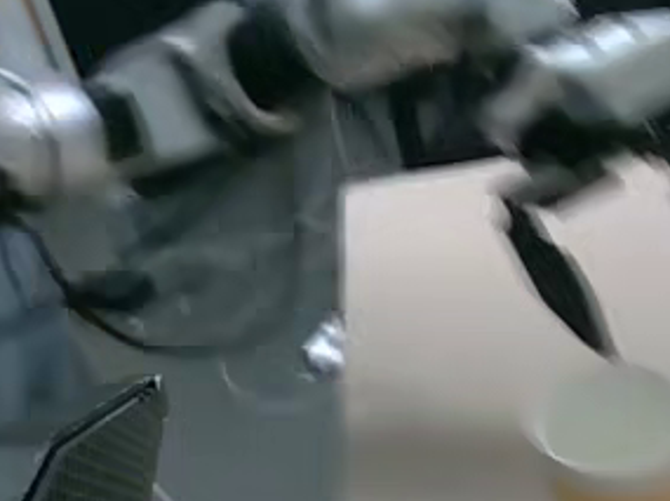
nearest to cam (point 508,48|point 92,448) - point 92,448
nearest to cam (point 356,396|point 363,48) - point 363,48
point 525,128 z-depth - 41.7 cm
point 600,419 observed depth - 37.8 cm
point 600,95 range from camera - 38.2 cm
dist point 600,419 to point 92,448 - 32.8 cm
